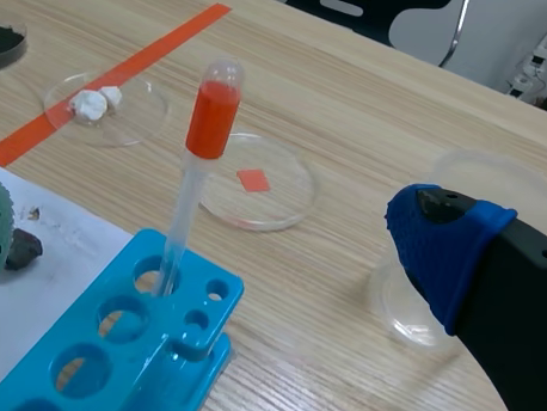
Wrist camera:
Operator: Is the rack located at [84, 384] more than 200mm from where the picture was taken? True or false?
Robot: false
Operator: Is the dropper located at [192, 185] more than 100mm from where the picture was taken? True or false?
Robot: true
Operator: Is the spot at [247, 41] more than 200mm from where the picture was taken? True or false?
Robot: true
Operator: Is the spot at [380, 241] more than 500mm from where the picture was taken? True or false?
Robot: false
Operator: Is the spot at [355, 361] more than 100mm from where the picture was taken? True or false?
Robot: true
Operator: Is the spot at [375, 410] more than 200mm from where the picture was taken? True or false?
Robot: true
